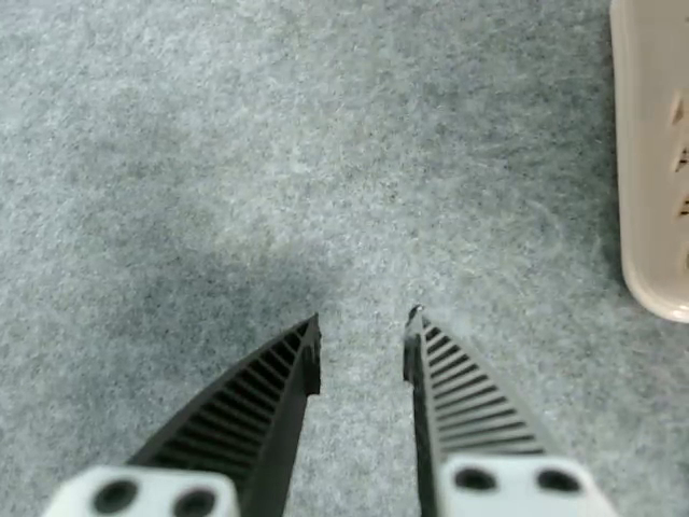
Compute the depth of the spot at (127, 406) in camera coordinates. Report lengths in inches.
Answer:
The spot at (127, 406) sits about 8.0 inches away.
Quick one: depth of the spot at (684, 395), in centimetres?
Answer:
About 16.3 centimetres.
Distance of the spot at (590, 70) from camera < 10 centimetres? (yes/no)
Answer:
No.
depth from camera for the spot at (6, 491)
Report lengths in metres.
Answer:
About 0.206 metres.
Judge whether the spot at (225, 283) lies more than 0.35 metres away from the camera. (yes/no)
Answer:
No.
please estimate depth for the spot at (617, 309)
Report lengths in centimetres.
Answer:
17.4 centimetres or so.
